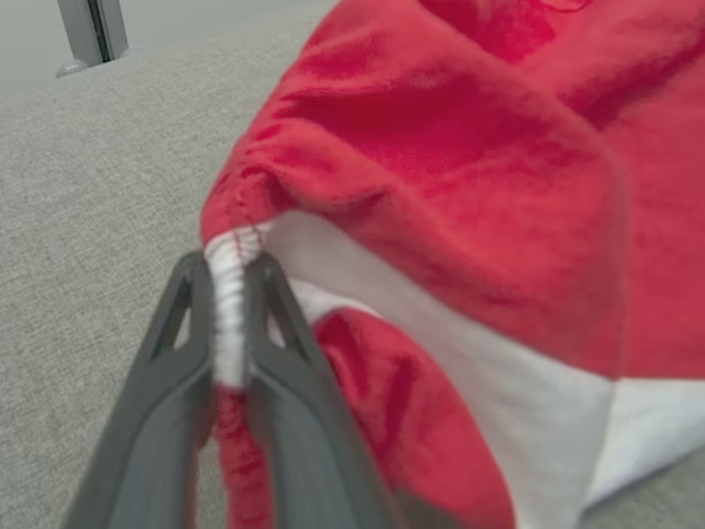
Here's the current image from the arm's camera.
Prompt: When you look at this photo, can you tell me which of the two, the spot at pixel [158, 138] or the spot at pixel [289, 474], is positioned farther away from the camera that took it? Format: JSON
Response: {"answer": "spot at pixel [158, 138]"}

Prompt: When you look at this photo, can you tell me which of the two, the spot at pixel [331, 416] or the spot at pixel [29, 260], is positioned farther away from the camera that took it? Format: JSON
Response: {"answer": "spot at pixel [29, 260]"}

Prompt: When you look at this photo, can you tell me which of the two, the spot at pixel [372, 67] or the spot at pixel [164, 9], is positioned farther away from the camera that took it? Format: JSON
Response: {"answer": "spot at pixel [164, 9]"}

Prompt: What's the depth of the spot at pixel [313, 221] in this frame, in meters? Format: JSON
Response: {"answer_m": 0.097}

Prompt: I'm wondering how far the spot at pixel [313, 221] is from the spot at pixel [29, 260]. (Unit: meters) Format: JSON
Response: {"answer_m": 0.148}

